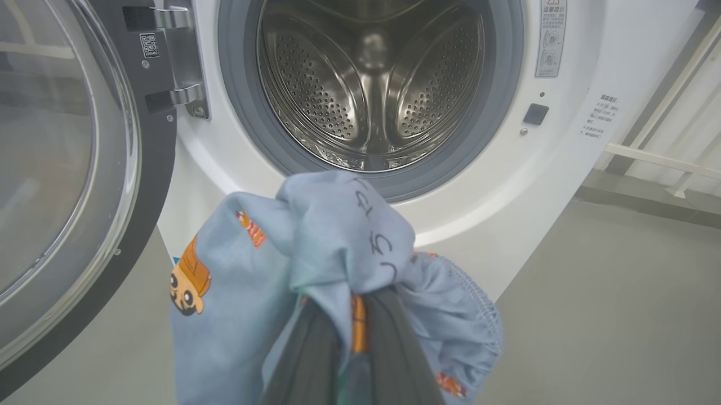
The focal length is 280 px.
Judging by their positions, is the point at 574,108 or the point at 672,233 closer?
the point at 574,108

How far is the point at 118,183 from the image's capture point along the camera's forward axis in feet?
0.772

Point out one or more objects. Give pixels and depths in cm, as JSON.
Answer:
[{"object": "metal hinge", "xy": [179, 57], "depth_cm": 27.6}]

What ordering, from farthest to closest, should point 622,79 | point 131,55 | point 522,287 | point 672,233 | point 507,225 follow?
point 672,233
point 522,287
point 507,225
point 622,79
point 131,55

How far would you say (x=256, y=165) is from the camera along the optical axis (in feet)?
1.181

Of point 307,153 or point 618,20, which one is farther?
point 307,153

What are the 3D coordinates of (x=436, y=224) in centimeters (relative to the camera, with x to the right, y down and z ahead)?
(10.8, 3.9, 39.9)

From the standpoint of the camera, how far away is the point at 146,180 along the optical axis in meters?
0.266

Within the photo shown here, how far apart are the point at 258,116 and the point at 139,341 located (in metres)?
0.433

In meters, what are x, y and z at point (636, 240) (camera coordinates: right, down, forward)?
(0.988, 0.152, 0.961)

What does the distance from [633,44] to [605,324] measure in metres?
0.664

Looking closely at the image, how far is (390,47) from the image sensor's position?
21.79 inches

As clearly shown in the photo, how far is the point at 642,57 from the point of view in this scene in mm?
255

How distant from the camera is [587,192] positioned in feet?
3.707

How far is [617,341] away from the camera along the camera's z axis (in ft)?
1.958

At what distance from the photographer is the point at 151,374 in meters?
0.413

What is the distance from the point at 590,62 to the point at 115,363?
29.26 inches

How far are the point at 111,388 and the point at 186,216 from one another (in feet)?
0.926
